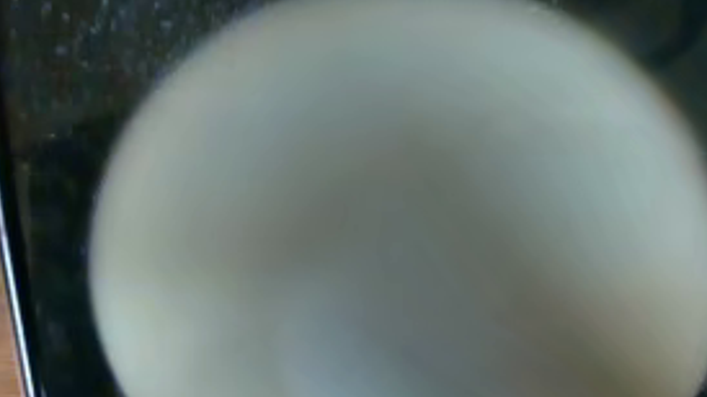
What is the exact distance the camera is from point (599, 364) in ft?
0.261

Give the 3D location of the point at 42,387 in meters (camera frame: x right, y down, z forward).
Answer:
(-0.030, 0.019, 0.082)

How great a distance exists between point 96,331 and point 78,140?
0.060 feet

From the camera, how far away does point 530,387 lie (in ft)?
0.263

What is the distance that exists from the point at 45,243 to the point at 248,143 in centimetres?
2.1

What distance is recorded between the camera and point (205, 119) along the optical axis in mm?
74

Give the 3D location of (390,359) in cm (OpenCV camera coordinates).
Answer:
(0.4, 1.6, 8.0)

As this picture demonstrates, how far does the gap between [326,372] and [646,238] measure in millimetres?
33

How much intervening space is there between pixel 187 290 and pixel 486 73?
3.3 cm

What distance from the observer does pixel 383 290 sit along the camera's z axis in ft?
0.255

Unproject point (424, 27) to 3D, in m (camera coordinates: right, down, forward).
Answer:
(0.006, -0.014, 0.071)

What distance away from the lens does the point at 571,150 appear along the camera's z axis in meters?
0.074

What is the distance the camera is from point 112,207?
7.6 centimetres

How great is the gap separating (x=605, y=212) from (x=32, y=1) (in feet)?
0.170

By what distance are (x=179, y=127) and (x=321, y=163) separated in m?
0.012

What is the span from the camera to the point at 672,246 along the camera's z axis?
76mm

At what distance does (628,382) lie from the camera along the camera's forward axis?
3.15 inches

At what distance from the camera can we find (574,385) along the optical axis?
8.0 centimetres
